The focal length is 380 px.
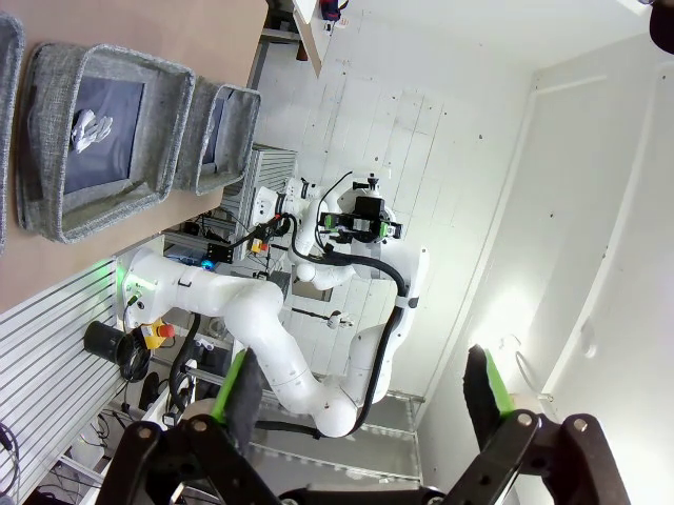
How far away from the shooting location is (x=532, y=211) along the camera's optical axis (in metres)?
2.899

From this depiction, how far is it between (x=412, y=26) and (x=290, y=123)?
1540mm

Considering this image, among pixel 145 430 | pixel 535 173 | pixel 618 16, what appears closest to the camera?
pixel 145 430

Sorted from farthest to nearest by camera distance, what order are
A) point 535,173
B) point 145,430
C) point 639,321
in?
point 535,173, point 639,321, point 145,430

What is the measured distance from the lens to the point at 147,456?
8.2 cm

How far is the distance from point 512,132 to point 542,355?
2.260 metres

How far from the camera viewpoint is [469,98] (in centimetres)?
334.3

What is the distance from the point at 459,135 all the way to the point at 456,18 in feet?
3.759

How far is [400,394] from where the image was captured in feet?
14.160

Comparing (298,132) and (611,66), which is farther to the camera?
(298,132)

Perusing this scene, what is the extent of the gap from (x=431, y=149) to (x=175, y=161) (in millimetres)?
3286

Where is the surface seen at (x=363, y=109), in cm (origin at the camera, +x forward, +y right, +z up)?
(345.4, 21.7, 142.0)

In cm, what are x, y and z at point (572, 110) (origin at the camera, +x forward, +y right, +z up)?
(249.6, 184.7, 118.0)

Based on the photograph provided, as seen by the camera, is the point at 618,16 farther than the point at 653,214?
Yes

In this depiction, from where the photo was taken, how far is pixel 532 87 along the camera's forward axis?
321.5 centimetres

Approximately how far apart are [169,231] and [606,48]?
3.309 meters

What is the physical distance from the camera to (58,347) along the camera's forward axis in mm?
624

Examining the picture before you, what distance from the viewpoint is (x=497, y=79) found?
127.57 inches

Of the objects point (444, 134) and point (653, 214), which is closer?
point (653, 214)

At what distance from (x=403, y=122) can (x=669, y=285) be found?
2768 mm

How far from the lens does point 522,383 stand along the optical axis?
2357mm

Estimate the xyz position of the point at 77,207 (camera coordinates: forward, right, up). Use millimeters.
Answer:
(431, -360, 69)

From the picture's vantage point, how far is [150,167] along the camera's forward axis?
571mm
